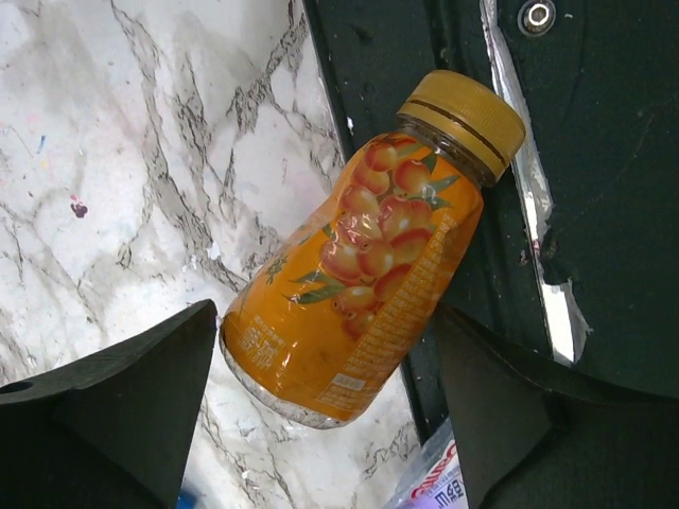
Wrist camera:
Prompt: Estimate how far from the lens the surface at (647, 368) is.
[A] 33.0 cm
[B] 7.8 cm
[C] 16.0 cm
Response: C

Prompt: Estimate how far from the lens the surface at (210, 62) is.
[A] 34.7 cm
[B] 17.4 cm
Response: B

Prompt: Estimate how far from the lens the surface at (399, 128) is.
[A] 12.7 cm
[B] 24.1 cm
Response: A

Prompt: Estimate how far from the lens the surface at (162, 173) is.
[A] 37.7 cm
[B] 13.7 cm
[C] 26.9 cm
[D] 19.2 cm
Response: D

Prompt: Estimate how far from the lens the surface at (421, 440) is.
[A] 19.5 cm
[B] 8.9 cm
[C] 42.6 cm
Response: A

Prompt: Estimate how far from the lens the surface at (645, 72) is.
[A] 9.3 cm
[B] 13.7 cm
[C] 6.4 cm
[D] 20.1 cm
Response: B

